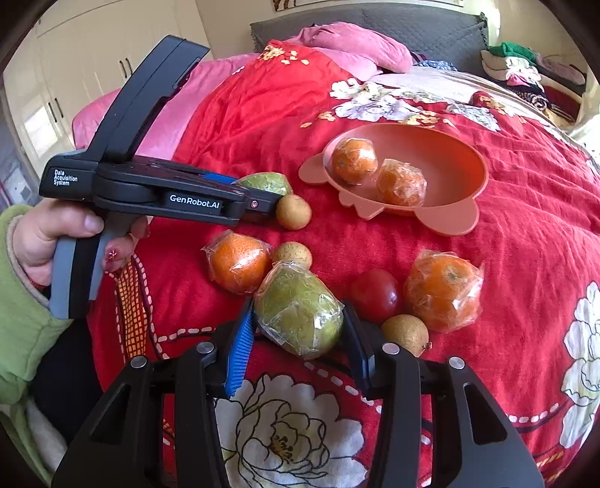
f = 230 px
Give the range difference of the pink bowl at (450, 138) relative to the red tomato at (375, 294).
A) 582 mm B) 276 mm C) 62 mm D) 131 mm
C)
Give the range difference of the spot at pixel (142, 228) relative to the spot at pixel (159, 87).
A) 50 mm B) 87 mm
A)
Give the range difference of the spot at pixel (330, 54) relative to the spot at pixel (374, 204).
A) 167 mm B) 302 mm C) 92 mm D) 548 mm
B)
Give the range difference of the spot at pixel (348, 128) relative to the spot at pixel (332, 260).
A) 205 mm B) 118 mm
B)
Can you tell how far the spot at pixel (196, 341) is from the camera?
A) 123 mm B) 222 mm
A)
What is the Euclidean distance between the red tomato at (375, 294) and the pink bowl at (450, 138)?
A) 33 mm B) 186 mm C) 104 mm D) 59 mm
B)
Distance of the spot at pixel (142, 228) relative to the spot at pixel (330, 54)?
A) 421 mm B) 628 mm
B)
